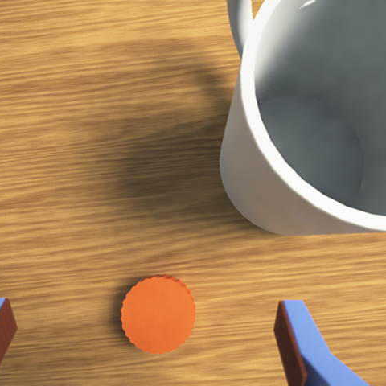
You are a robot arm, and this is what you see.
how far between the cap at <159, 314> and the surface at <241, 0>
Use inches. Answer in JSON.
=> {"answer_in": 5.3}
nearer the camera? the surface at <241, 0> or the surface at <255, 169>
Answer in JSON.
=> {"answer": "surface at <255, 169>"}
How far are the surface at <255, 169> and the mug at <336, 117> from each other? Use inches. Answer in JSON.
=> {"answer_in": 4.0}
